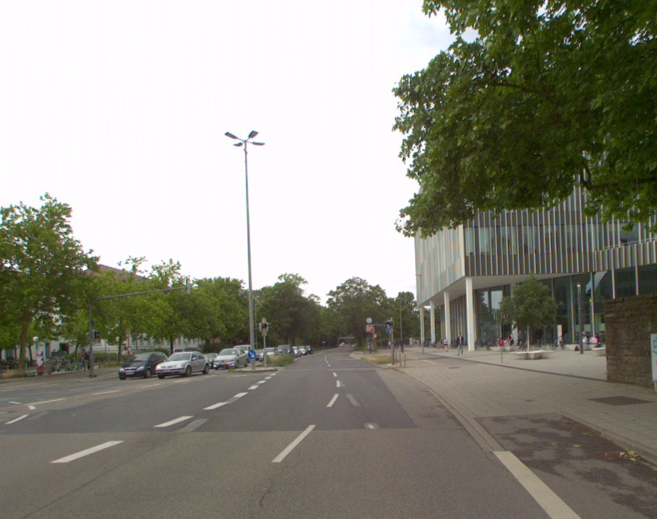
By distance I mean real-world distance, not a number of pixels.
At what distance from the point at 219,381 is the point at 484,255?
37731mm

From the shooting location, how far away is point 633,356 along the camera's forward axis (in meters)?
11.8

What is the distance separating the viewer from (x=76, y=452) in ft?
23.6

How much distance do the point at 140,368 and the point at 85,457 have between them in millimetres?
24479

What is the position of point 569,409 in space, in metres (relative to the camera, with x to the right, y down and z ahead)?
(4.77, 2.89, 8.87)

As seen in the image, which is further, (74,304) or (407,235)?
(74,304)

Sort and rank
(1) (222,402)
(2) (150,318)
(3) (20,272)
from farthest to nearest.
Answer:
(2) (150,318)
(3) (20,272)
(1) (222,402)

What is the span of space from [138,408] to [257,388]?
18.4ft

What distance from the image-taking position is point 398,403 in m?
11.6

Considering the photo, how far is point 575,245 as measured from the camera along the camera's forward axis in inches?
2059

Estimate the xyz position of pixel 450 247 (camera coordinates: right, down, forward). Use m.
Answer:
(15.17, -1.31, 59.98)

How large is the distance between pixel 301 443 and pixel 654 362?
846 cm

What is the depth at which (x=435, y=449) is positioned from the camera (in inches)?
251

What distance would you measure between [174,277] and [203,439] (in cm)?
5768

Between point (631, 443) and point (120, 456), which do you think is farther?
point (120, 456)

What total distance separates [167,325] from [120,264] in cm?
1083

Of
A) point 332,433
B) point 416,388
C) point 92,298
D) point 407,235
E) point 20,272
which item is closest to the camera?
point 332,433

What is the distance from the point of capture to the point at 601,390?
11073 millimetres

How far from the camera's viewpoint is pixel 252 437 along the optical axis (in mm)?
7903

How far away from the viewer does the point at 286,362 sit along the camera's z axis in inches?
1455

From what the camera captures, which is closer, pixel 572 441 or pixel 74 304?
pixel 572 441

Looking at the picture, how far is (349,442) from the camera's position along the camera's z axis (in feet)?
23.1

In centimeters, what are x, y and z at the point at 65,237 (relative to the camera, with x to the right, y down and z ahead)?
(-1731, -115, 3559)
